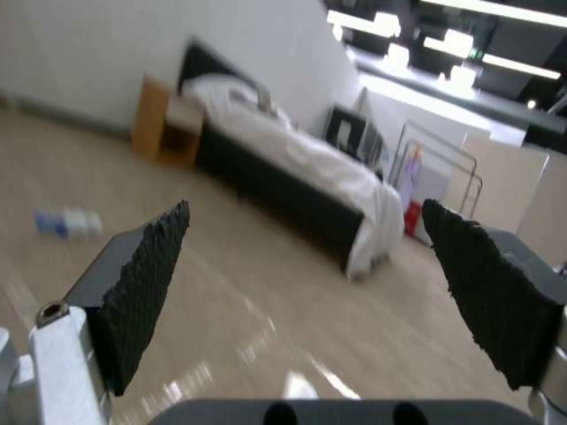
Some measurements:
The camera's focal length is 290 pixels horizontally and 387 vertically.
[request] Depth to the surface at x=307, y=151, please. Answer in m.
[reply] 2.04 m
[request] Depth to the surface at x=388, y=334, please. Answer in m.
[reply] 1.38 m
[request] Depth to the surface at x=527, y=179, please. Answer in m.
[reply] 4.07 m
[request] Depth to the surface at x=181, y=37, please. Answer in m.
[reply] 2.52 m
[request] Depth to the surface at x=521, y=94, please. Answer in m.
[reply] 6.86 m
